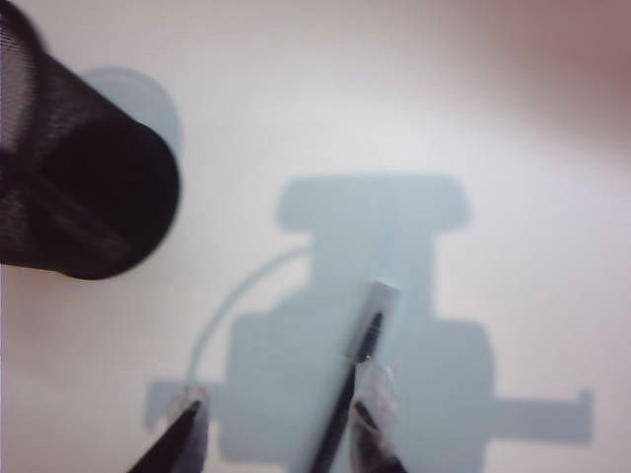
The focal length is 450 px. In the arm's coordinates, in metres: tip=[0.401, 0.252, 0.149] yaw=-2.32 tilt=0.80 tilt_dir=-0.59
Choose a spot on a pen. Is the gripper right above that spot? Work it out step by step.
Pen: at (340, 407)
Spot straight below the gripper: (340, 376)
Error right in the image ≈ 0.000 m
Error up in the image ≈ -0.013 m
Image right, in the arm's axes = (cos(yaw), sin(yaw)) = (cos(-2.32), sin(-2.32)) = (-0.681, -0.732)
Image up, in the arm's axes = (-sin(yaw), cos(yaw)) = (0.732, -0.681)
Move = error right × image right + error up × image up = 0.000 × (-0.681, -0.732) + (-0.013) × (0.732, -0.681) = (-0.010, 0.009) m
Goal = tip + move = (0.401, 0.252) + (-0.010, 0.009) = (0.391, 0.261) m
Distance to move = √((-0.010)² + 0.009²) = 0.013 m
Lined up (within 0.02 m)? 0.013 < 0.02, so yes
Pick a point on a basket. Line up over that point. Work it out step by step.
Basket: at (79, 188)
Spot straight below the gripper: (340, 376)
Error right in the image ≈ -0.086 m
Error up in the image ≈ 0.066 m
Image right, in the arm's axes = (cos(yaw), sin(yaw)) = (cos(-2.32), sin(-2.32)) = (-0.681, -0.732)
Image up, in the arm's axes = (-sin(yaw), cos(yaw)) = (0.732, -0.681)
Move = error right × image right + error up × image up = -0.086 × (-0.681, -0.732) + 0.066 × (0.732, -0.681) = (0.107, 0.018) m
Goal = tip + move = (0.401, 0.252) + (0.107, 0.018) = (0.508, 0.270) m
Distance to move = √(0.107² + 0.018²) = 0.109 m
Lined up before moving (within 0.02 m)? 0.109 ≥ 0.02, so no
